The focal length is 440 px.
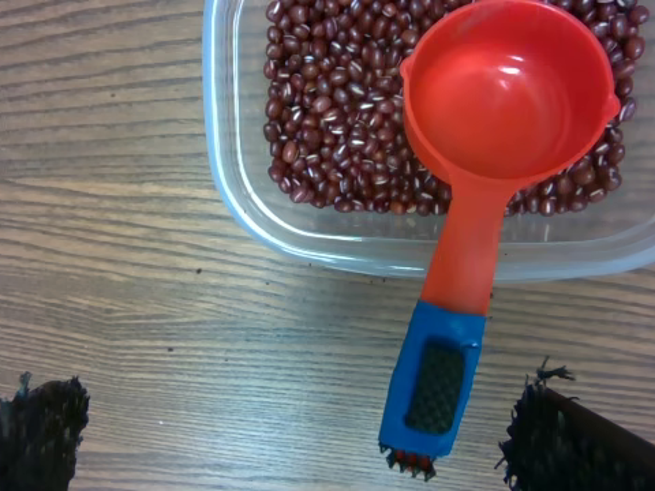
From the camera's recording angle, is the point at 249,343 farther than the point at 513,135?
Yes

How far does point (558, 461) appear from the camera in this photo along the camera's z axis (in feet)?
0.277

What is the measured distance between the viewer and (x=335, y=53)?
0.172 m

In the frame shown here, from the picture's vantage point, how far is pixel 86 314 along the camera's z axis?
250mm

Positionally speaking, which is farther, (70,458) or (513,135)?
(513,135)

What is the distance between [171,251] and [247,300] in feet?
0.162

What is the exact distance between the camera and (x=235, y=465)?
25.8cm

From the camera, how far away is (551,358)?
21.9 centimetres

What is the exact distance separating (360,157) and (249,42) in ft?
0.202

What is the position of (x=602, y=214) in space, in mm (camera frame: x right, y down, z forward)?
(123, -14, 203)

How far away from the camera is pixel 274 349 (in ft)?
0.783

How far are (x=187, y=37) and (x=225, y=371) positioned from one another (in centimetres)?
17.6

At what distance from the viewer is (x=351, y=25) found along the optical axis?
6.71 inches

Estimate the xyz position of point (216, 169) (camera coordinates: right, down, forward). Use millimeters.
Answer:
(-37, -25, 147)

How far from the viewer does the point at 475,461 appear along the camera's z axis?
0.236 m

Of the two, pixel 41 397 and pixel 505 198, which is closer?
pixel 41 397

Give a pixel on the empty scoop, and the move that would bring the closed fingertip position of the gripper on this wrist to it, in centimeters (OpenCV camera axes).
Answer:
(491, 124), offset (6.3, -7.7, 6.3)

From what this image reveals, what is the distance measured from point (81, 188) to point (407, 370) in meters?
0.199
